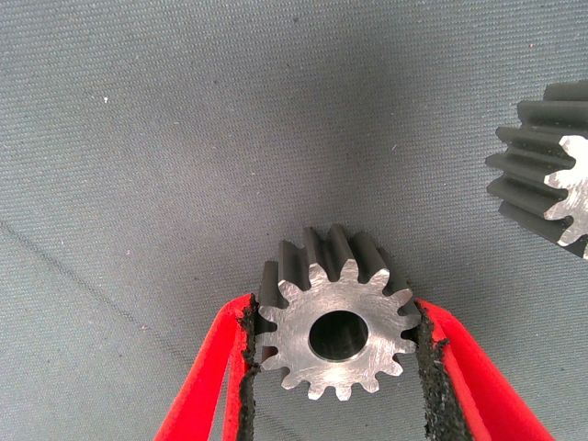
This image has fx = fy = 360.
**From this vantage point, how far off is the point at (555, 118)?
A: 0.176 metres
B: 0.041 metres
C: 0.085 metres
D: 0.364 metres**
C

**Work out how far the point at (455, 353) is from the camera's viewpoint.
A: 0.052 metres
B: 0.073 metres
C: 0.037 metres**
B

**dist the point at (455, 353) to the point at (103, 63)?
A: 0.105 metres
B: 0.453 metres
C: 0.171 metres
D: 0.279 metres**
A

**Tell me how much more distant the point at (552, 382) is than the point at (460, 51).
A: 0.012 metres
B: 0.039 metres
C: 0.007 metres
D: 0.022 metres**
B

